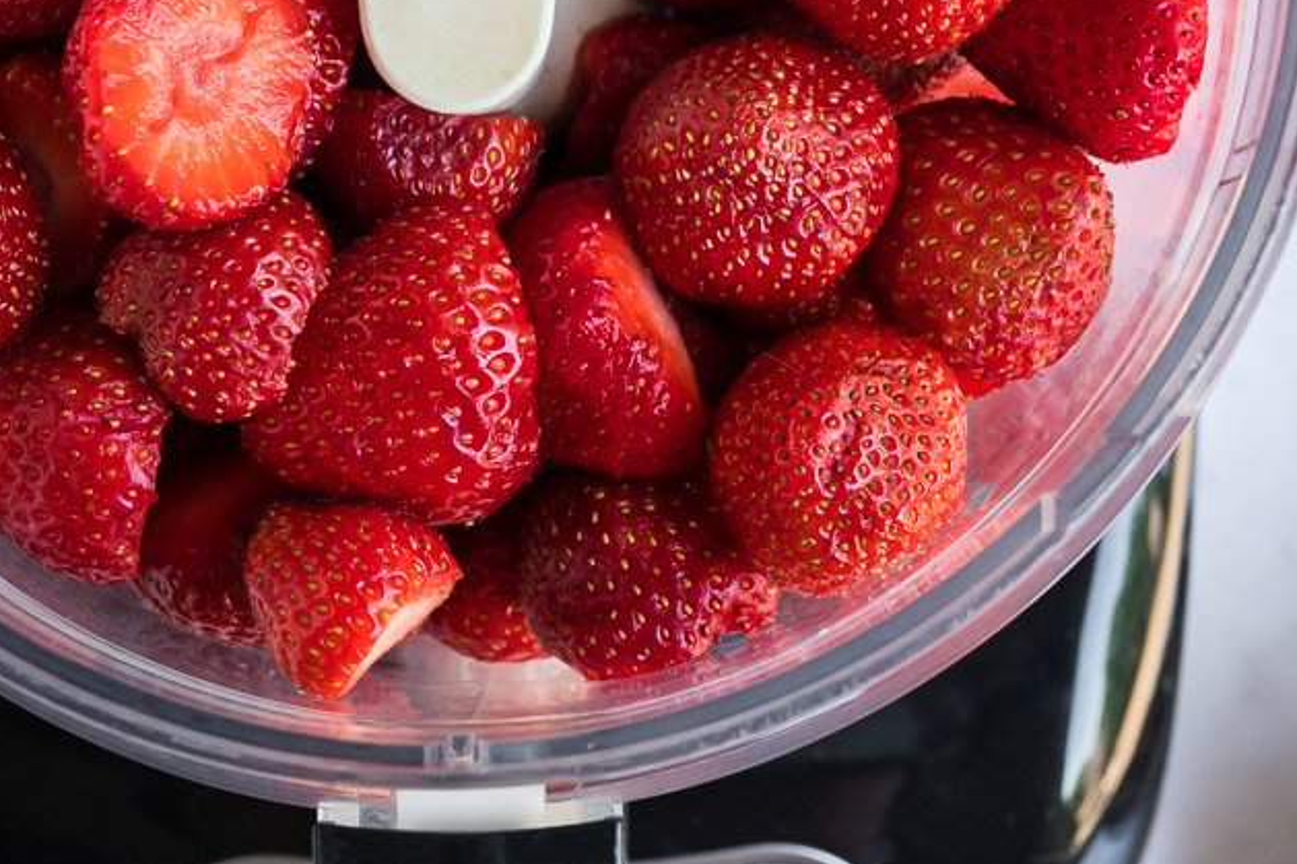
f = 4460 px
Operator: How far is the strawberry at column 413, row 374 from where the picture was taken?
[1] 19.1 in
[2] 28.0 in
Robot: [1] 19.1 in
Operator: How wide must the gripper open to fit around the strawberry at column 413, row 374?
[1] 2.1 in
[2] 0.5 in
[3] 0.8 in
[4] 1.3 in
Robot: [4] 1.3 in
